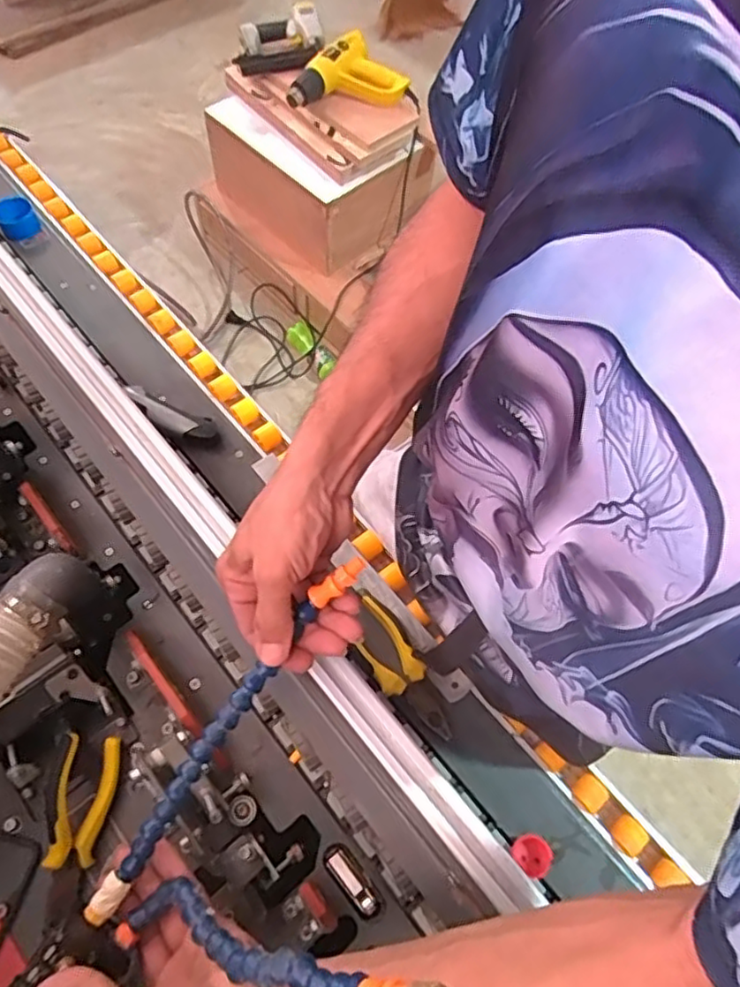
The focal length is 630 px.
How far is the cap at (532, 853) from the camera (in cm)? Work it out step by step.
Edges: (516, 838), (545, 876)
Real span across the line of sight ≈ 4.1 cm
Span in pixels = √((545 - 516)² + (876 - 838)²) = 48 px
Depth = focal length × real span / span in pixels = 630 × 4.1 / 48 = 53.8 cm
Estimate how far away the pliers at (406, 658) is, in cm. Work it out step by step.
Edges: (360, 594), (450, 740)
Real span across the line of sight ≈ 16.3 cm
Span in pixels = √((450 - 360)² + (740 - 594)²) = 172 px
Depth = focal length × real span / span in pixels = 630 × 16.3 / 172 = 59.7 cm
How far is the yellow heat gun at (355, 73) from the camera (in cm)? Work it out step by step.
Edges: (289, 87), (409, 87)
Real span across the line of sight ≈ 28.6 cm
Span in pixels = 409 - 289 = 120 px
Depth = focal length × real span / span in pixels = 630 × 28.6 / 120 = 150.2 cm
